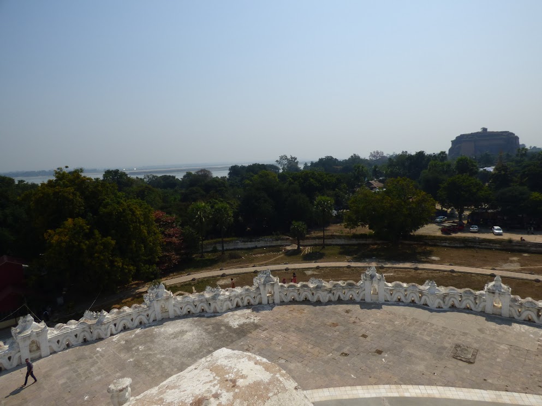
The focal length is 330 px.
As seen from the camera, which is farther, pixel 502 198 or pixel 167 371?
pixel 502 198

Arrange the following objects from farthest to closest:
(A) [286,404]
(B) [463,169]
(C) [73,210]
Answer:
(B) [463,169], (C) [73,210], (A) [286,404]

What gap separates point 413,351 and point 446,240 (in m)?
32.8

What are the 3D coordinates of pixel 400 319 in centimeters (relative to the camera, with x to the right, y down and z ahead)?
(519, 464, 1334)

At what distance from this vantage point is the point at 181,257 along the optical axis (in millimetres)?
38594

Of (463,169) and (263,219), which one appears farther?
(463,169)

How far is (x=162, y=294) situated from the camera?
1434 cm

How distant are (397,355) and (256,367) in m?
7.15

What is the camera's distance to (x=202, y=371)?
6.09m

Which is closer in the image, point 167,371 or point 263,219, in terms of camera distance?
point 167,371

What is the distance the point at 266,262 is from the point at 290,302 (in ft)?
72.3

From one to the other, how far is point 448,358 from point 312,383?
15.2 ft

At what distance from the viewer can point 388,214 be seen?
38469 mm

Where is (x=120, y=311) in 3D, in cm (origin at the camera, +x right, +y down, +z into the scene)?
(-617, 449, 1373)

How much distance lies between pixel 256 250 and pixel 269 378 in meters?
38.7

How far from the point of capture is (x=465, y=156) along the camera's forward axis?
76.8 m

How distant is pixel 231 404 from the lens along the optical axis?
497 centimetres

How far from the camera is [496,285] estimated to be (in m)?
13.0

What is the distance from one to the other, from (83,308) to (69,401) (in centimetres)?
1859

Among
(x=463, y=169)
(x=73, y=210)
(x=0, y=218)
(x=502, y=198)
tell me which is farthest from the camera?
(x=463, y=169)

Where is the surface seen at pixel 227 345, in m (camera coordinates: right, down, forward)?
(-1.57, 5.21, 12.16)

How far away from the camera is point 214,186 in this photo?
78.8 meters

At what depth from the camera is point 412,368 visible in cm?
1048
